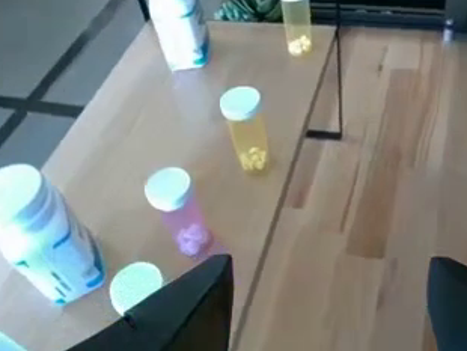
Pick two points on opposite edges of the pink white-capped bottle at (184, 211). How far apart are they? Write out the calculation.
Actual span ≈ 2.2 cm
Endpoints: (163, 220), (198, 206)
Span in the image = √((198 − 163)² + (220 − 206)²) = 38 px
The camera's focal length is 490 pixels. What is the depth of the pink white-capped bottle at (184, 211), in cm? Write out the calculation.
Distance = focal length × actual span ÷ span in the image = 490 × 2.2 ÷ 38 = 28.4 cm
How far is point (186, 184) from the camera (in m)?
0.28
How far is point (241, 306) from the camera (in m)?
0.29
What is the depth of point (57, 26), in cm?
248.1
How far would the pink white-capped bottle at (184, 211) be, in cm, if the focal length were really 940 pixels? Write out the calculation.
Distance = focal length × actual span ÷ span in the image = 940 × 2.2 ÷ 38 = 54.4 cm
